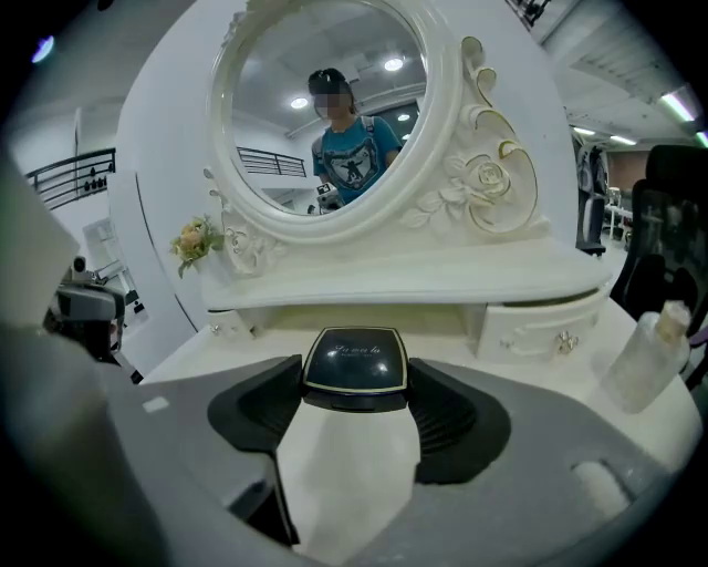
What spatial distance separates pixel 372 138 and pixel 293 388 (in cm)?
85.4

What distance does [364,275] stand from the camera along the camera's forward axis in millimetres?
234

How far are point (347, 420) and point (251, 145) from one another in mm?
4935

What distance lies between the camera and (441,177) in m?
0.193

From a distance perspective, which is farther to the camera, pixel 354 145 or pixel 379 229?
pixel 354 145

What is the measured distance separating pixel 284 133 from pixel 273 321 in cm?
548.9

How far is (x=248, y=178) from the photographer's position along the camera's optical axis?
1.059 feet

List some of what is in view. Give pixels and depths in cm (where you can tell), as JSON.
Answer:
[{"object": "clear bottle", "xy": [647, 360]}, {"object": "dark square compact", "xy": [355, 362], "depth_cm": 9.3}]

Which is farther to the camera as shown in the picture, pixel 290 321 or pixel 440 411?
pixel 290 321

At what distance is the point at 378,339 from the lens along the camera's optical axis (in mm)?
103

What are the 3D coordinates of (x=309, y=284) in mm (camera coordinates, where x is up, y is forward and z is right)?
(-7, 264, -71)

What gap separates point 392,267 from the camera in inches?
9.20

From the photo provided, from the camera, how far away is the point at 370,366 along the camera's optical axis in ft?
0.297

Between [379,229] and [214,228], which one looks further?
[214,228]

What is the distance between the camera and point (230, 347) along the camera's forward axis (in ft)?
0.994

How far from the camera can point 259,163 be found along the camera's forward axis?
3.252 m

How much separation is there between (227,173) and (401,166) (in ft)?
1.241

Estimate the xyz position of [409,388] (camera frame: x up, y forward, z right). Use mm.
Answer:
(-63, 84, 33)
